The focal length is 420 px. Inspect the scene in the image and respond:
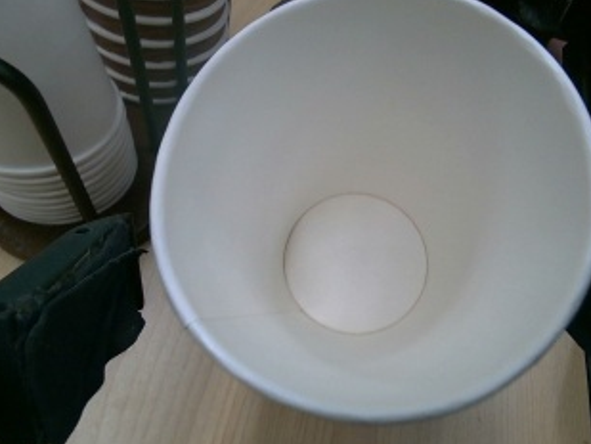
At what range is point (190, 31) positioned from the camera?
0.750ft

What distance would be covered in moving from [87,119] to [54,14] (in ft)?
0.145

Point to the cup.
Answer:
[356, 259]

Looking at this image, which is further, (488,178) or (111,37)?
(111,37)

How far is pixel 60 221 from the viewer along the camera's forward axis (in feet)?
0.702

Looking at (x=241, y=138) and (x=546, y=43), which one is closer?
(x=241, y=138)

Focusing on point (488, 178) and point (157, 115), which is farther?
point (157, 115)

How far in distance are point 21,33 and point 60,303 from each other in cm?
12.0

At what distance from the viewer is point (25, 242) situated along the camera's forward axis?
0.692 ft

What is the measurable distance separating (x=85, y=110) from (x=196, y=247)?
0.117 metres

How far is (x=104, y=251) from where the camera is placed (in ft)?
0.257

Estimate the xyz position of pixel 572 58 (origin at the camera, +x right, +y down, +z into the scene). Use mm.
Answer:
(88, -52, 130)

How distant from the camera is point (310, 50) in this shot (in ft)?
0.336

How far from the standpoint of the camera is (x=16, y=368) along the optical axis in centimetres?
5.9

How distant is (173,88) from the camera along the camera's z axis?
25.5 cm

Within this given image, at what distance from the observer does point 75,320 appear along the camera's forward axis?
0.228 feet

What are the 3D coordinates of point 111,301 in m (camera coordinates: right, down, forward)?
(-0.035, 0.015, 0.079)
